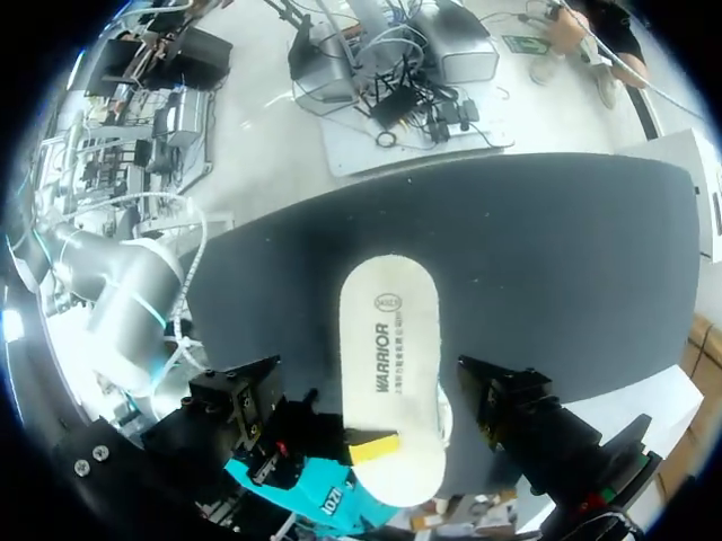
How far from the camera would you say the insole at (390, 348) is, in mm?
Roughly 151 mm.
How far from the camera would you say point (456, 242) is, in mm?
Roughly 259 mm.
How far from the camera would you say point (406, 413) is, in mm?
Roughly 151 mm.
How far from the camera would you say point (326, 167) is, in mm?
Roughly 1000 mm.
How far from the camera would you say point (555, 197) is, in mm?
Roughly 203 mm.
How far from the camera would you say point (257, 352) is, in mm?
Roughly 422 mm.
